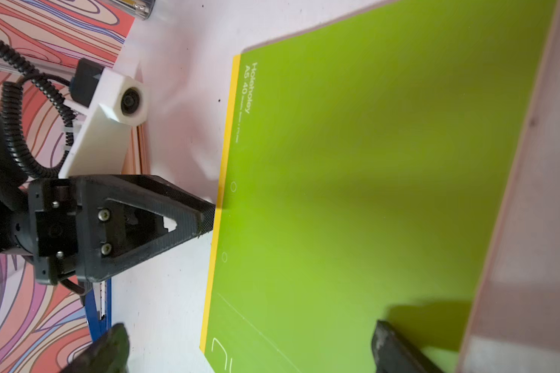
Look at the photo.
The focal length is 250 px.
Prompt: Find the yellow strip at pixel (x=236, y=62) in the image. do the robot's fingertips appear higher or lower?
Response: In the image, the robot's fingertips appear lower than the yellow strip at pixel (x=236, y=62).

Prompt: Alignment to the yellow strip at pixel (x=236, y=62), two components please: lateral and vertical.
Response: 16 mm to the left and 85 mm up.

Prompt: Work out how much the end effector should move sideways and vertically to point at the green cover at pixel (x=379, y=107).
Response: Shift it 49 mm to the right and 71 mm up.

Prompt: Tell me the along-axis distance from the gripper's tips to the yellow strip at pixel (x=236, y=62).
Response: About 142 mm.

